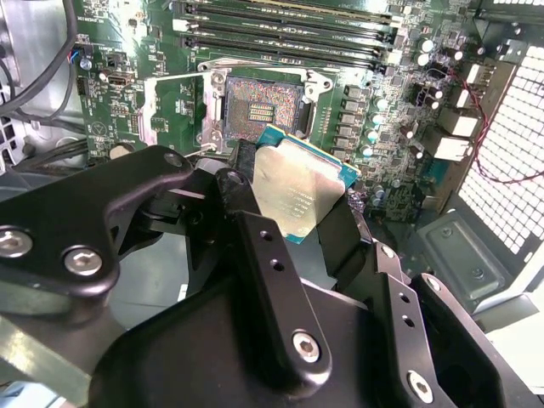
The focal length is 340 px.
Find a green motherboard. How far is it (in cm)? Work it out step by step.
Location: (189, 76)
Endpoints: (83, 110), (439, 110)
Apparent size = 439 - 83 = 356 px
Actual size ≈ 28.6 cm
Distance from the camera = focal length * actual size / apparent size = 340 * 28.6 / 356 = 27.3 cm
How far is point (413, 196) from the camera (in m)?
0.313
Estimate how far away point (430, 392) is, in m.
0.067
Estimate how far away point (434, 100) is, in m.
0.257
